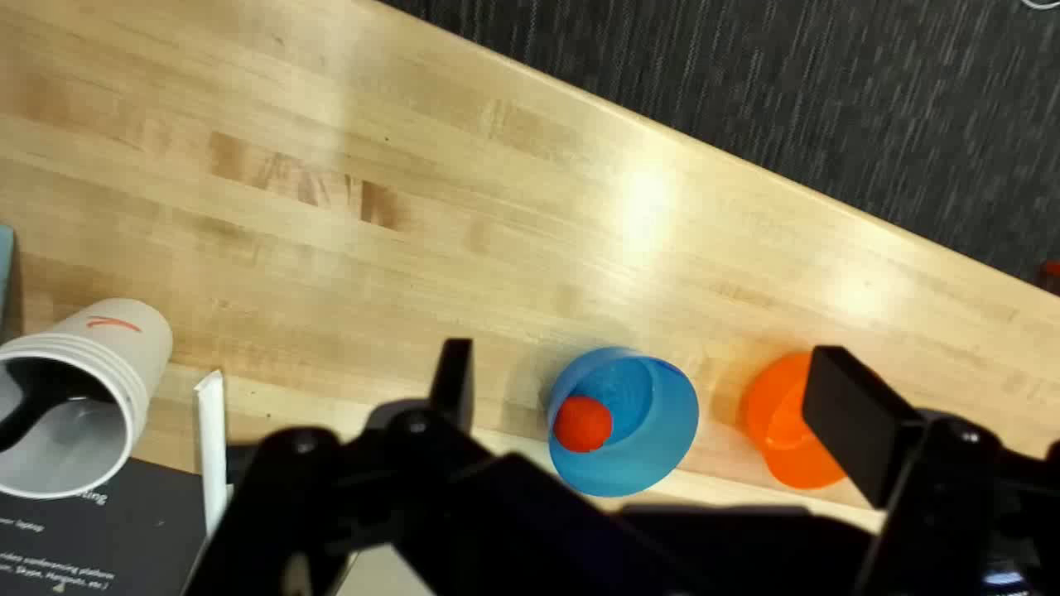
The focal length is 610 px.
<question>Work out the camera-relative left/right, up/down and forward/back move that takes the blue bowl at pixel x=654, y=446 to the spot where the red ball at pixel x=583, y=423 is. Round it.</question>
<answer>6 cm to the left, 3 cm up, 5 cm back</answer>
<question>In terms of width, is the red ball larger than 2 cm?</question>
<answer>Yep</answer>
